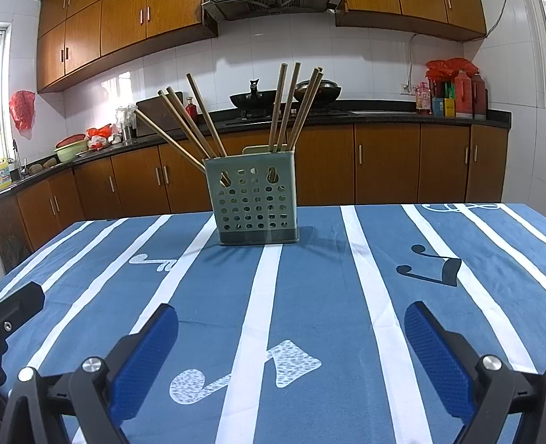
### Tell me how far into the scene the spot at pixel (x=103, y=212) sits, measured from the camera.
About 1.69 meters.

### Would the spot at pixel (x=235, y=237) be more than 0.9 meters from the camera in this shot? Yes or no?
No.

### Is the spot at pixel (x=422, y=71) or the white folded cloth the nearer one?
Not in view.

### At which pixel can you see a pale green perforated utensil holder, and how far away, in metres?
(x=254, y=202), 0.41 meters

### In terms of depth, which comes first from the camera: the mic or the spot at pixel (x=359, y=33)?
Not found.

